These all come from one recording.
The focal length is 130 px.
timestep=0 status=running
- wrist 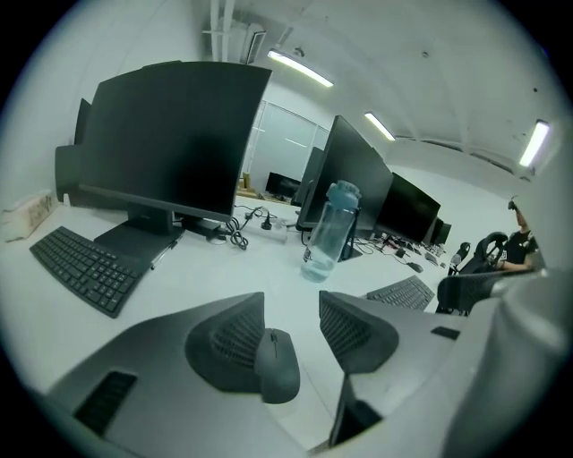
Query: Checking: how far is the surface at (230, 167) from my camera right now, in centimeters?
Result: 22.5 centimeters
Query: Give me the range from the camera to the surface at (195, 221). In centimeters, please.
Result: 39.0 centimeters
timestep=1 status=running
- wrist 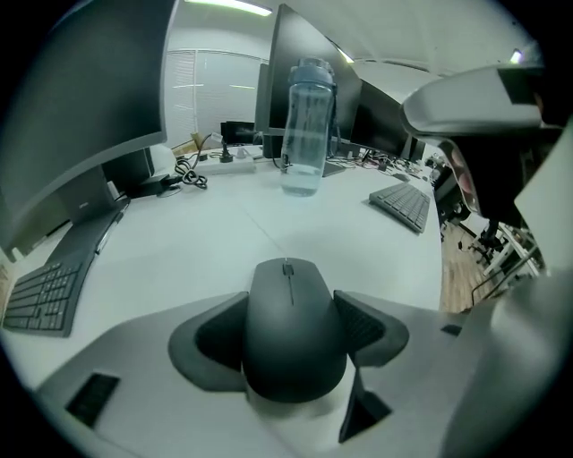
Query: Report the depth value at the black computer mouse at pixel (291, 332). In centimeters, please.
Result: 7.7 centimeters
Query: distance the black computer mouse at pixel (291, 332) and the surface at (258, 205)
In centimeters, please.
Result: 19.7 centimeters
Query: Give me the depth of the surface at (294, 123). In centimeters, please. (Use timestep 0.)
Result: 239.5 centimeters
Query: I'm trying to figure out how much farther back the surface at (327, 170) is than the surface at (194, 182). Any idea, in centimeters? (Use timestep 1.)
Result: 19.6 centimeters
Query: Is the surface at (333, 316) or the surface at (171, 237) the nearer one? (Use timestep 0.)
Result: the surface at (333, 316)
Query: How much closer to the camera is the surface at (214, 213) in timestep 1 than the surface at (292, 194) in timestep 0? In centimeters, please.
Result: 252.4 centimeters
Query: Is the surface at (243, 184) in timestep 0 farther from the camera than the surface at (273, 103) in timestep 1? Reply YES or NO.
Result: YES
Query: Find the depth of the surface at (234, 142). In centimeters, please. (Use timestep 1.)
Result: 201.3 centimeters
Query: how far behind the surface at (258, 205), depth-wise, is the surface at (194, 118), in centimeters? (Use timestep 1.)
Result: 133.2 centimeters
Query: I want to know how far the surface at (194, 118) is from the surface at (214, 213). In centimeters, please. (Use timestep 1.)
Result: 262.7 centimeters
